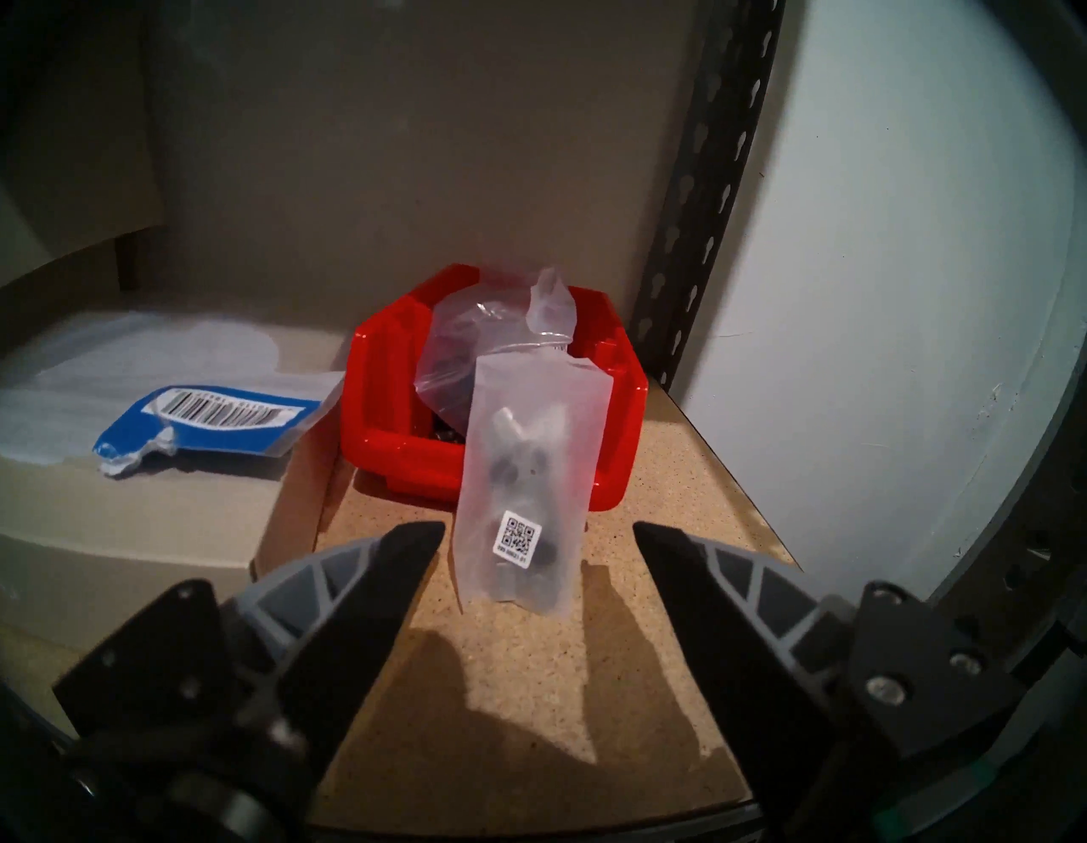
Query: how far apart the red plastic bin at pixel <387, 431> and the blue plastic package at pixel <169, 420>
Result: 71mm.
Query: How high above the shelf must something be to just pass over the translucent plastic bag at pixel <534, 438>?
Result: 75mm.
